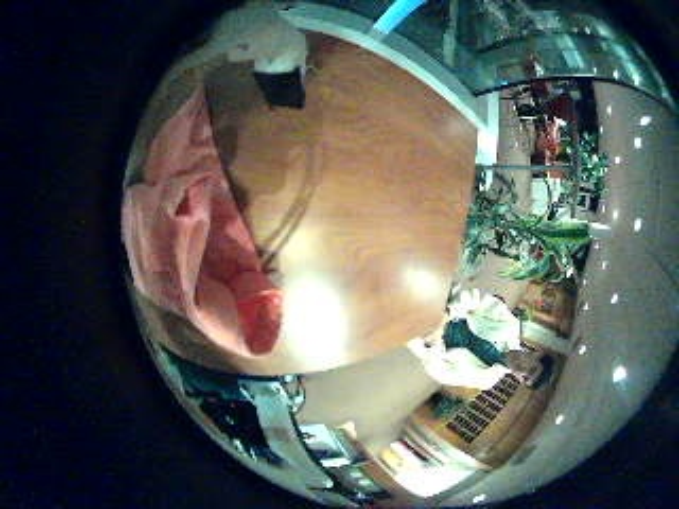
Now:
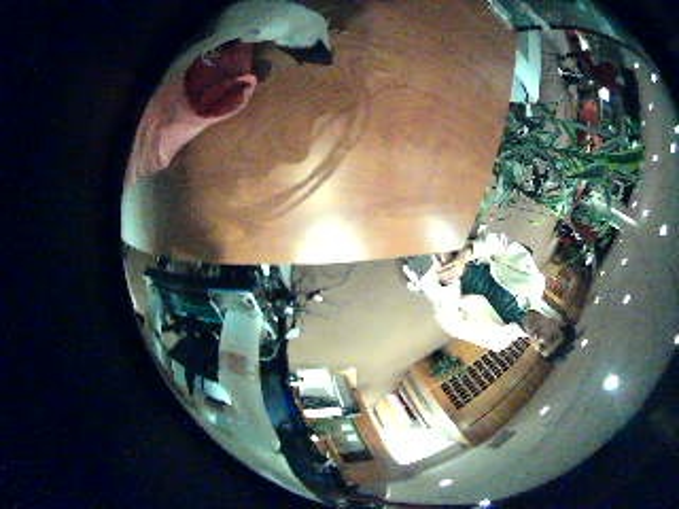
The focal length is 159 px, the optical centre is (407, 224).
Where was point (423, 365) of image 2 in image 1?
[423, 410]
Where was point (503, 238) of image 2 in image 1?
[476, 293]
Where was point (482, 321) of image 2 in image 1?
[468, 368]
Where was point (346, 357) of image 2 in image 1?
[344, 412]
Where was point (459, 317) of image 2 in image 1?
[447, 367]
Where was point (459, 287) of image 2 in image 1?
[442, 343]
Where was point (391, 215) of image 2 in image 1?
[384, 330]
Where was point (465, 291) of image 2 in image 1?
[449, 345]
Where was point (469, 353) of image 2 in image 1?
[468, 390]
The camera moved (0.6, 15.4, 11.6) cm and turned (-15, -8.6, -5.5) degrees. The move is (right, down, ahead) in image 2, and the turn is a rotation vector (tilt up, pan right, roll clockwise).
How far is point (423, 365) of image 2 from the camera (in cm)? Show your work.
Same point in image 1: (423, 410)
Lens distortion: too large to triangulate
Depth ≈ 314.4 cm
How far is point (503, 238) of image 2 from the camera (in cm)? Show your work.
Same point in image 1: (476, 293)
Lens distortion: too large to triangulate
Depth ≈ 75.0 cm
